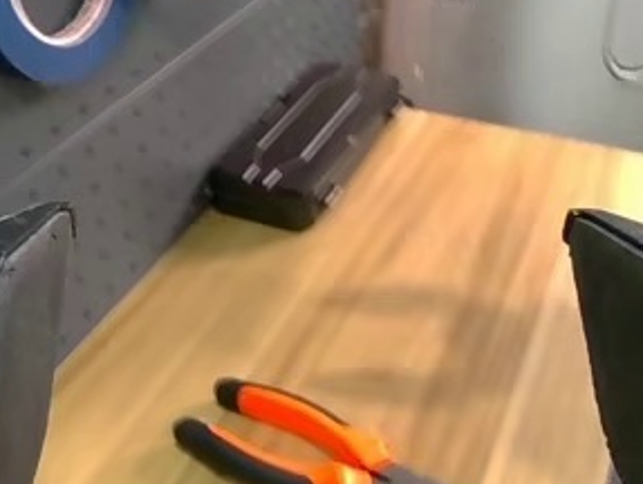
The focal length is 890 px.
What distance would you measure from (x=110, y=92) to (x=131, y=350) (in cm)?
14.8

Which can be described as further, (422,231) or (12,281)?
(422,231)

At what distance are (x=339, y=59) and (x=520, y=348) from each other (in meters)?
0.392

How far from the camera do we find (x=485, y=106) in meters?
1.093

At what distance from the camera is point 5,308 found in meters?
0.097

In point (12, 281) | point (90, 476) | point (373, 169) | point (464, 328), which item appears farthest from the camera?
point (373, 169)

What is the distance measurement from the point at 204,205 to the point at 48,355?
50.7cm

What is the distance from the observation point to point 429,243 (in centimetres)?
59.5

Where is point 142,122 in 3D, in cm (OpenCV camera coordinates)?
(-10.7, -7.2, 51.7)

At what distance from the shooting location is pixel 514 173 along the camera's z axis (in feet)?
2.193

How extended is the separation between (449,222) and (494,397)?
167 millimetres

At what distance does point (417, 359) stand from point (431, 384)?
0.020 metres

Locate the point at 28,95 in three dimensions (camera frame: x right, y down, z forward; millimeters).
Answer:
(-142, -71, 413)

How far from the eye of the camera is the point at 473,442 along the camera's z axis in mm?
454

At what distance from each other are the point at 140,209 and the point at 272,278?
0.094 meters

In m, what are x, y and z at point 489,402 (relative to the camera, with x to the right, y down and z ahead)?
(0.087, 0.084, 0.477)

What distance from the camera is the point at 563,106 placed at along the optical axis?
1.057 meters

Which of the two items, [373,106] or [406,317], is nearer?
[406,317]

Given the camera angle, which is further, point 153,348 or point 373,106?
point 373,106

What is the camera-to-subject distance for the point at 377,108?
70.0cm

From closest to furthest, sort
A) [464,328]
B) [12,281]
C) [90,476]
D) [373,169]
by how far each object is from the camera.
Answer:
[12,281] < [90,476] < [464,328] < [373,169]

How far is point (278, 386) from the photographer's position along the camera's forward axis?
0.485 metres

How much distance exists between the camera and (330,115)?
67.8 centimetres
